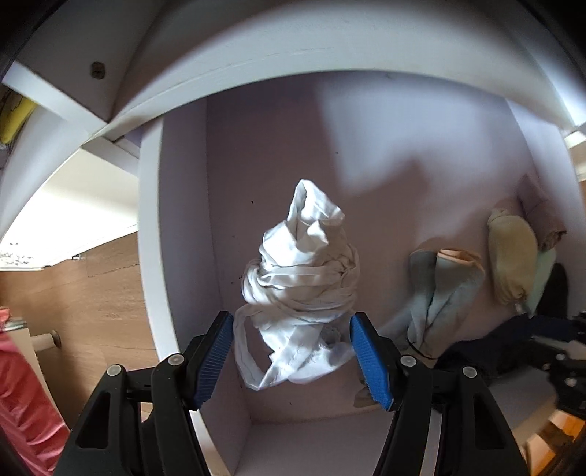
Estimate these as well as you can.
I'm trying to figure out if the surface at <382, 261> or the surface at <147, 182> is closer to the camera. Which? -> The surface at <147, 182>
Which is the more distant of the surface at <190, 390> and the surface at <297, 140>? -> The surface at <297, 140>
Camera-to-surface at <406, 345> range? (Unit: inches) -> 6.2 inches
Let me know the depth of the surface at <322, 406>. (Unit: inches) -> 6.7 inches
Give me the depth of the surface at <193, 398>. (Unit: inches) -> 2.4 inches
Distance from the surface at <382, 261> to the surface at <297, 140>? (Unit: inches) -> 5.0 inches
